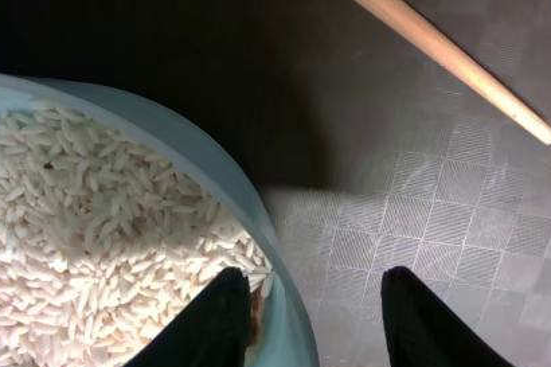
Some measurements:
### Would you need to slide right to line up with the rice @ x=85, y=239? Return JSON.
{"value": false}

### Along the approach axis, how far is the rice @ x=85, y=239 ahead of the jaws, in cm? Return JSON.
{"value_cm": 1.4}

